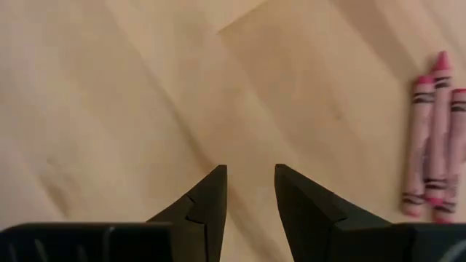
Tell me the gap between the fingertips and the magenta crayon located at (x=444, y=211). Give it in meters.

Looks like 0.124 m.

What vertical correction in the tool frame aligns the tool tip with the pink crayon located at (x=435, y=179) in meters?

Approximately 0.019 m down.

How far must I push the gripper forward so the fingertips line up with the pink crayon located at (x=435, y=179) in meters?

Approx. 0.025 m.

What side-to-side motion aligns the claw with the pink crayon located at (x=435, y=179) in meters?

I'd say 0.111 m to the right.

